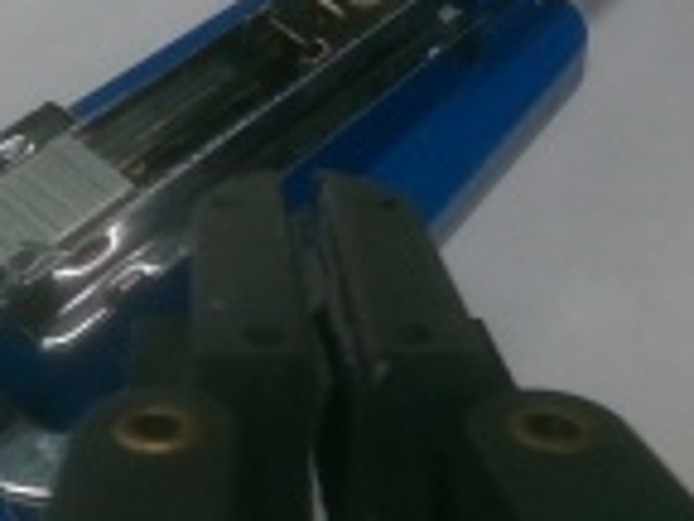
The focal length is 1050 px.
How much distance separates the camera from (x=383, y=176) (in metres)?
0.161

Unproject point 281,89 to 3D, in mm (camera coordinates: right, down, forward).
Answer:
(-9, -23, 140)

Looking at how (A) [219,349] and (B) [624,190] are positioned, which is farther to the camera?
(B) [624,190]

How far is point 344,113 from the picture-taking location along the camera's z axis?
5.91 inches

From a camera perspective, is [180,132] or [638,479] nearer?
[638,479]

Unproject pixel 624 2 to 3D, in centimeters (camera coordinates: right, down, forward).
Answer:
(5.2, -5.0, 20.9)

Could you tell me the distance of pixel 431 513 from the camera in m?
0.082

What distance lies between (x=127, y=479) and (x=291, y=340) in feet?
0.063

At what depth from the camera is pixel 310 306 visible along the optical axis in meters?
0.090

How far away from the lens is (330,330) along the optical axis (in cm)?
8.9

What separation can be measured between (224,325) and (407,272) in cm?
1.8

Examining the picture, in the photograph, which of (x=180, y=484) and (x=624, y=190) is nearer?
(x=180, y=484)

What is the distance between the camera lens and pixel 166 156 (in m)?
0.129

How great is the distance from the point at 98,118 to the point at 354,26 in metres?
0.042

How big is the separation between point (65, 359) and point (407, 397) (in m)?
0.056

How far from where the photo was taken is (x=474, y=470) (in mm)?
74

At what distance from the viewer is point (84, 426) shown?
0.073 metres

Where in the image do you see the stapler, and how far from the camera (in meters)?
(306, 103), 0.146 meters
